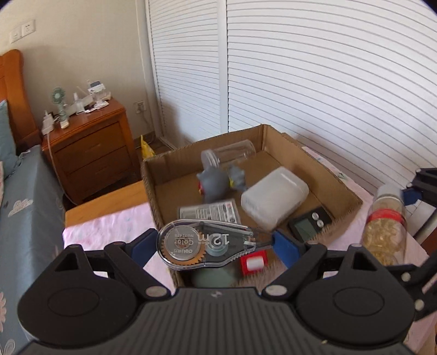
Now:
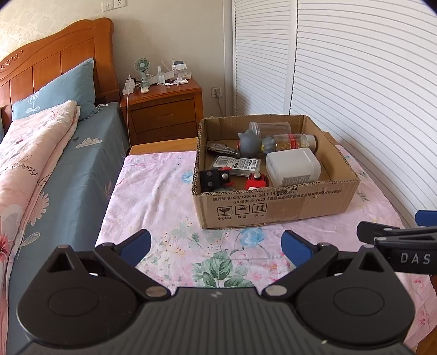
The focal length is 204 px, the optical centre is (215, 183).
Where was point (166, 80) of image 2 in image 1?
[85, 107]
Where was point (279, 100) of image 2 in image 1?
[214, 103]
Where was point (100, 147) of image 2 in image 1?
[33, 209]
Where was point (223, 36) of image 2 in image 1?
[138, 44]
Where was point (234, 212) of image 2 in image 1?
hidden
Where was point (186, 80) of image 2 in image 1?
[106, 102]
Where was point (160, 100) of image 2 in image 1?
[84, 131]
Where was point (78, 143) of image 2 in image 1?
[9, 210]
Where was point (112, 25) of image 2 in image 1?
[21, 57]
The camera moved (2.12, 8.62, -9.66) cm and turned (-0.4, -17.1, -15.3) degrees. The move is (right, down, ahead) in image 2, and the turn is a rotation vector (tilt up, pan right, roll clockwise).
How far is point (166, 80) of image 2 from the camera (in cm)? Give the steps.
Same point in image 1: (85, 107)
Lens distortion: too large to triangulate
Estimated depth ≈ 119.6 cm
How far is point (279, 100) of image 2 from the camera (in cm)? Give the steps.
Same point in image 1: (214, 103)
Lens distortion: too large to triangulate
Estimated depth ≈ 90.4 cm
